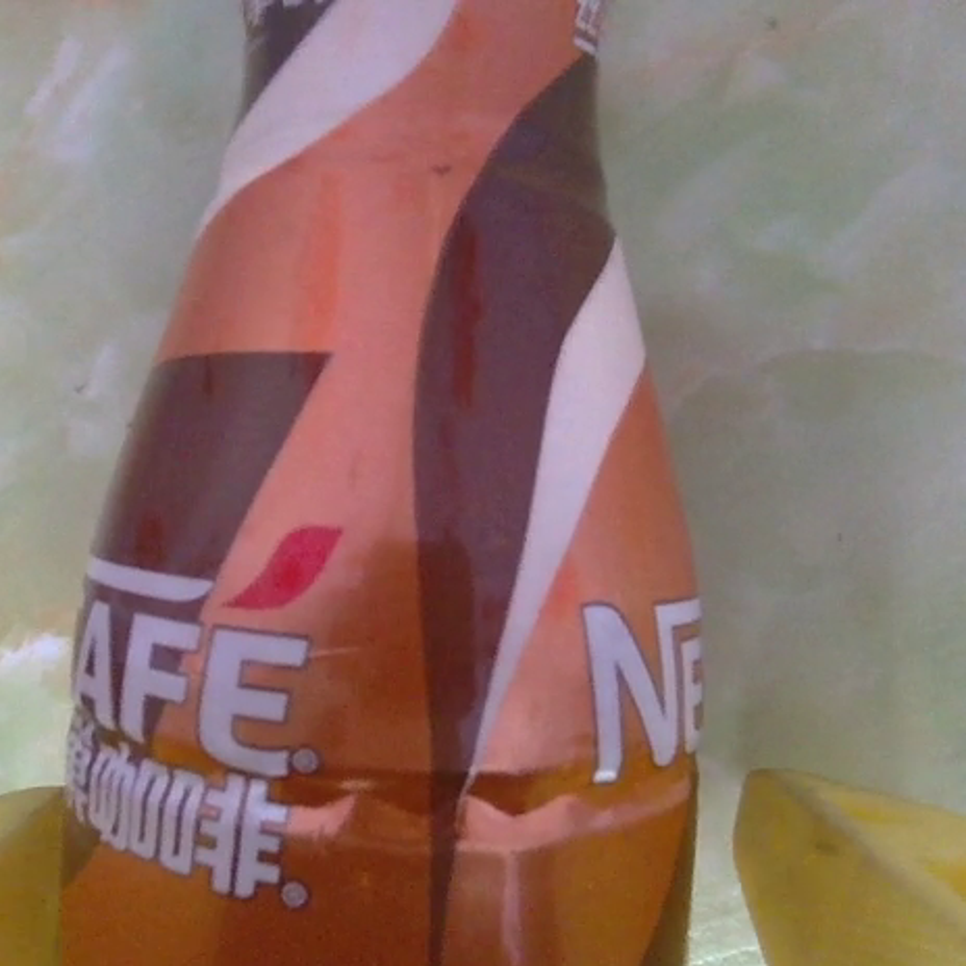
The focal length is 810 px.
How far is the orange-brown coffee bottle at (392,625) from the end effector fingertips, in mm? Digits only.

47

